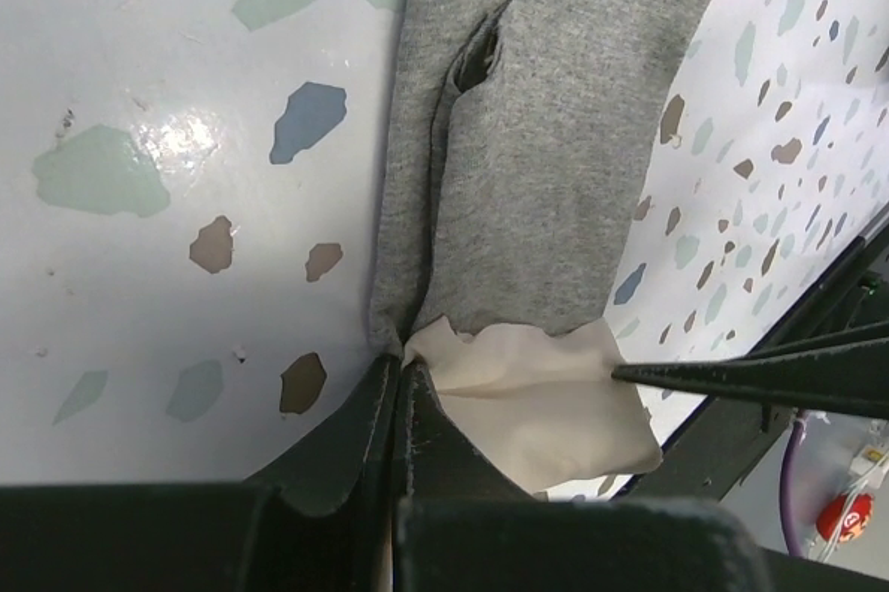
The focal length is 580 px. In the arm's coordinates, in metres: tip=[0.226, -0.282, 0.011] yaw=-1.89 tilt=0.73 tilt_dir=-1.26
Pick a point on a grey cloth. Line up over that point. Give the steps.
Grey cloth: pixel (550, 21)
Where the gripper would land: (391, 362)
Gap right in the image ≈ 0.043 m
Gap up in the image ≈ 0.081 m
Image right, in the arm's axes = (cos(yaw), sin(yaw)) = (cos(-1.89), sin(-1.89)) = (-0.314, -0.949)
Image up, in the arm's axes = (-sin(yaw), cos(yaw)) = (0.949, -0.314)
Move = gap right × image right + gap up × image up = 0.043 × (-0.314, -0.949) + 0.081 × (0.949, -0.314) = (0.063, -0.066) m
New position = tip + move = (0.226, -0.282) + (0.063, -0.066) = (0.289, -0.348) m
Length of the move = √(0.063² + (-0.066)²) = 0.091 m
Already lined up (within 0.02 m)? 0.091 ≥ 0.02, so no
